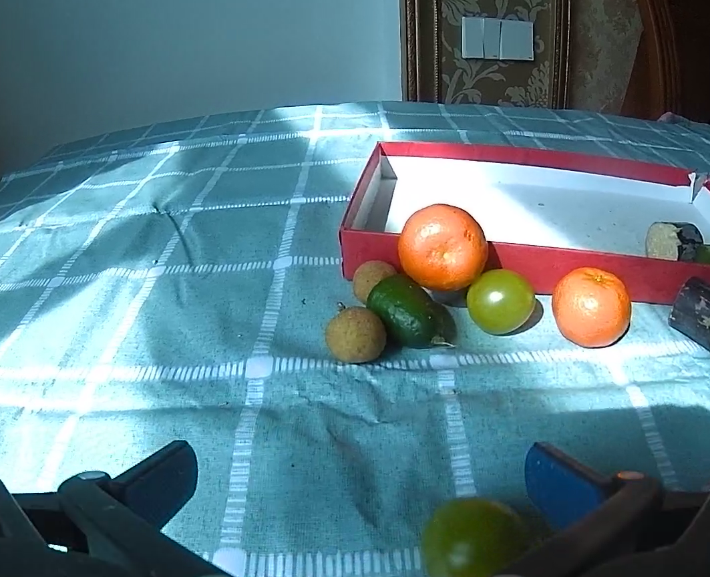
Question: In terms of distance to the camera, which is greater: pixel (524, 42) or pixel (300, 270)?
Answer: pixel (524, 42)

Question: In terms of distance to the camera, which is greater: pixel (180, 415) or pixel (145, 161)?
Answer: pixel (145, 161)

Question: In terms of distance to the camera, which is greater: pixel (566, 133) or pixel (378, 236)?
Answer: pixel (566, 133)

Question: How far off is pixel (145, 161) from pixel (566, 133)? (in meters)
Answer: 0.540 m

Question: What's the range from the camera to pixel (216, 334)? (in meters)
Answer: 0.261 m

